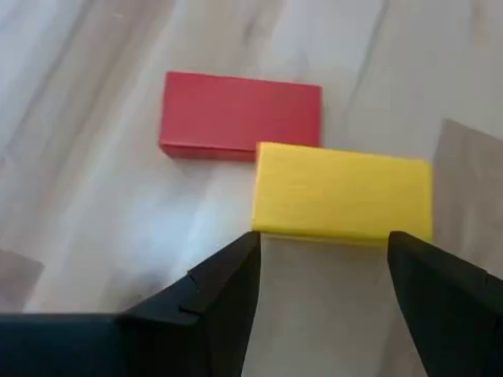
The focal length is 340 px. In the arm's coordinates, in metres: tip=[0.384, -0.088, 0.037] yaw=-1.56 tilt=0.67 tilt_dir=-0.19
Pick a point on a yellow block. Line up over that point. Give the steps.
Yellow block: at (342, 194)
Where the gripper would land: (308, 259)
Error right in the image ≈ 0.007 m
Error up in the image ≈ 0.020 m
Image right, in the arm's axes = (cos(yaw), sin(yaw)) = (cos(-1.56), sin(-1.56)) = (0.011, -1.000)
Image up, in the arm's axes = (-sin(yaw), cos(yaw)) = (1.000, 0.011)
Move = error right × image right + error up × image up = 0.007 × (0.011, -1.000) + 0.020 × (1.000, 0.011) = (0.020, -0.007) m
Goal = tip + move = (0.384, -0.088) + (0.020, -0.007) = (0.404, -0.095) m
Distance to move = √(0.020² + (-0.007)²) = 0.021 m
Lined up to begin with (within 0.02 m)? 0.021 ≥ 0.02, so no
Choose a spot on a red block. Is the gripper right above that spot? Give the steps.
Red block: at (241, 115)
Where the gripper would land: (308, 259)
Error right in the image ≈ -0.028 m
Error up in the image ≈ 0.050 m
Image right, in the arm's axes = (cos(yaw), sin(yaw)) = (cos(-1.56), sin(-1.56)) = (0.011, -1.000)
Image up, in the arm's axes = (-sin(yaw), cos(yaw)) = (1.000, 0.011)
Move = error right × image right + error up × image up = -0.028 × (0.011, -1.000) + 0.050 × (1.000, 0.011) = (0.050, 0.029) m
Goal = tip + move = (0.384, -0.088) + (0.050, 0.029) = (0.434, -0.059) m
Distance to move = √(0.050² + 0.029²) = 0.058 m
Lined up (within 0.02 m)? 0.058 ≥ 0.02, so no
